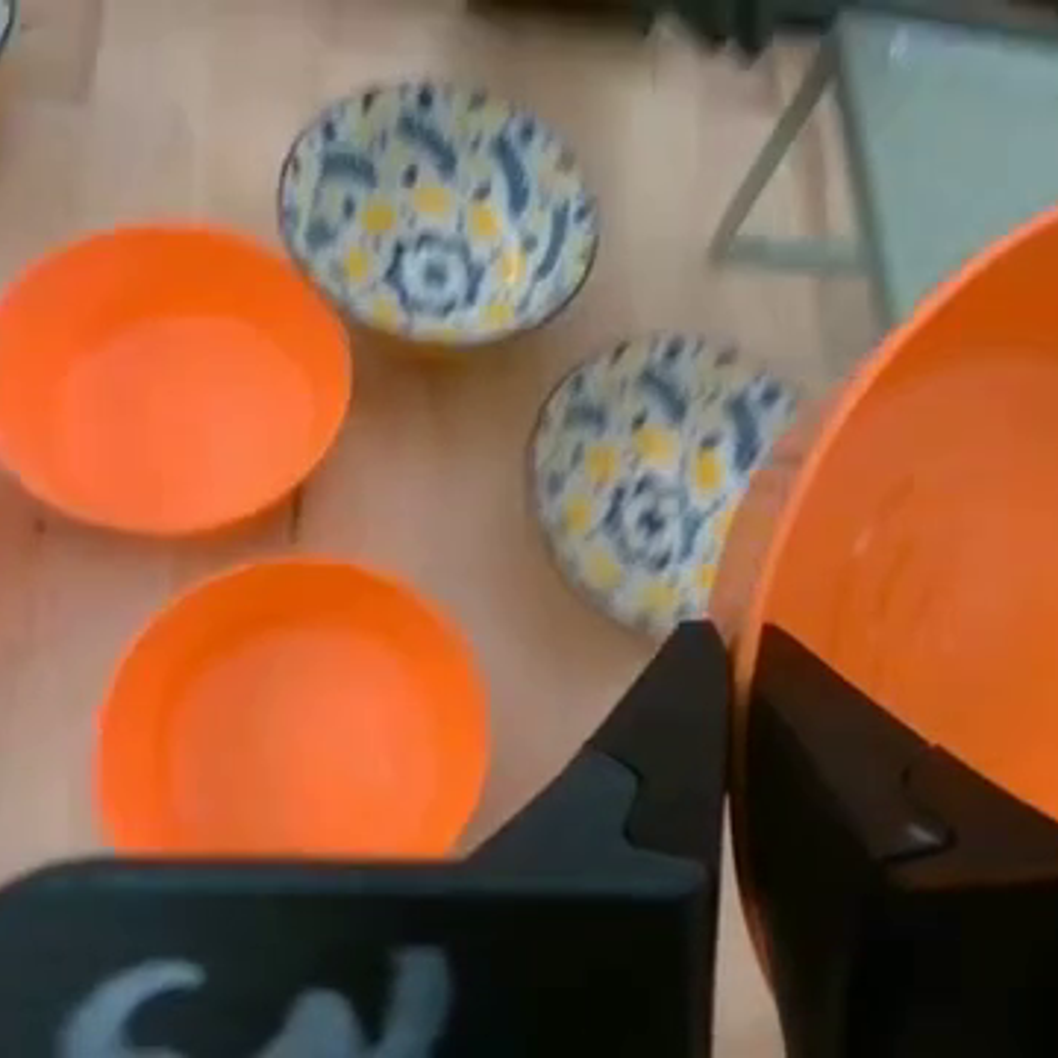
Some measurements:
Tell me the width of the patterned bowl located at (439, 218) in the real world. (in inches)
4.9
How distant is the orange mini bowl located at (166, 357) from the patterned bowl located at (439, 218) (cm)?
12.8
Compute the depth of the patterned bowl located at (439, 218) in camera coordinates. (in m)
0.415
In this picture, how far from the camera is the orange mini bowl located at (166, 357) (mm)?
367
